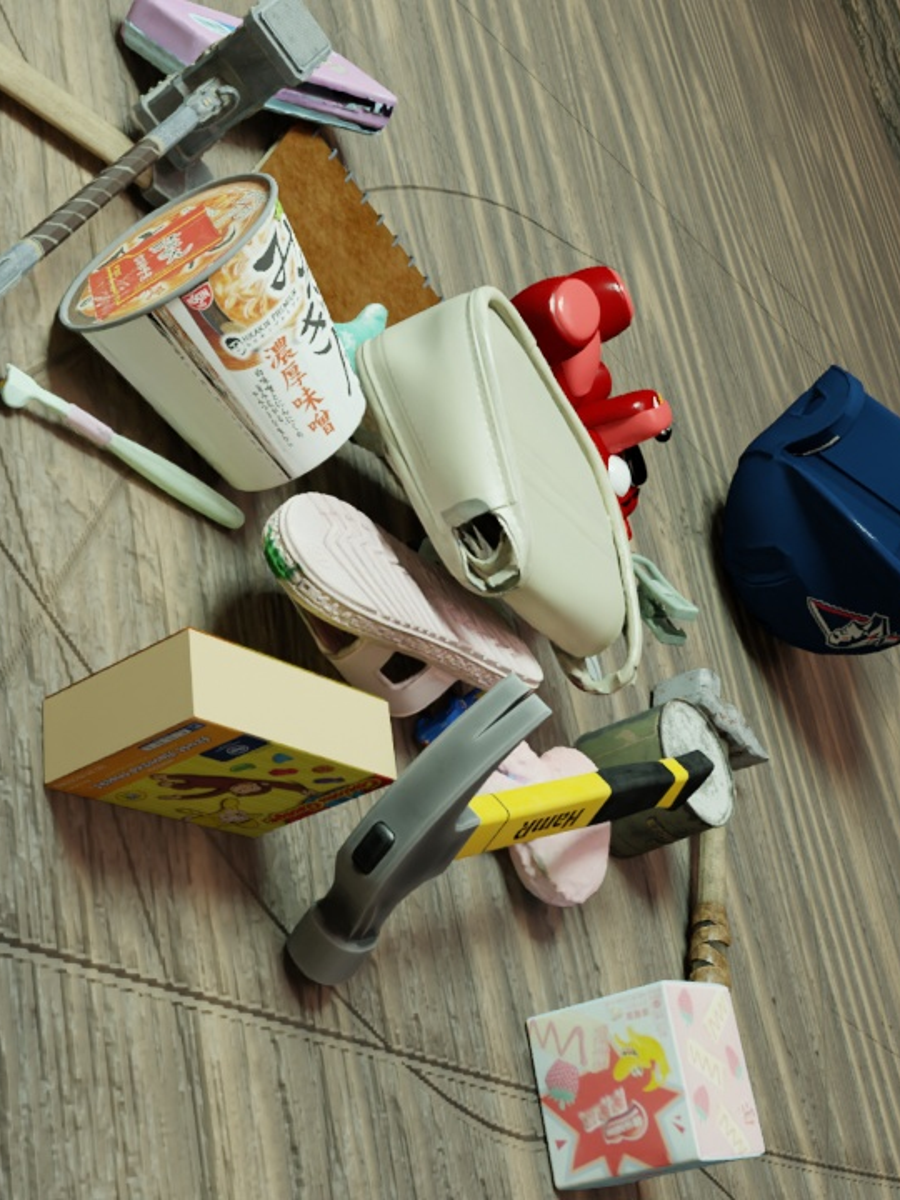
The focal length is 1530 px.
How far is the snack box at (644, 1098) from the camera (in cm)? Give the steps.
Edges: (541, 1102), (746, 1062)
Actual size ≈ 11.6 cm
Apparent size = √((746 − 541)² + (1102 − 1062)²) = 209 px
Distance = focal length × actual size ÷ apparent size = 1530 × 11.6 ÷ 209 = 84.9 cm
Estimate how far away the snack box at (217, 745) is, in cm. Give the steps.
Edges: (47, 696), (393, 778)
Actual size ≈ 15.6 cm
Apparent size = √((393 − 47)² + (778 − 696)²) = 356 px
Distance = focal length × actual size ÷ apparent size = 1530 × 15.6 ÷ 356 = 67.0 cm
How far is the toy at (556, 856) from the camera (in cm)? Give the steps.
Edges: (558, 746), (558, 907)
Actual size ≈ 9.6 cm
Apparent size = 907 − 746 = 161 px
Distance = focal length × actual size ÷ apparent size = 1530 × 9.6 ÷ 161 = 91.2 cm
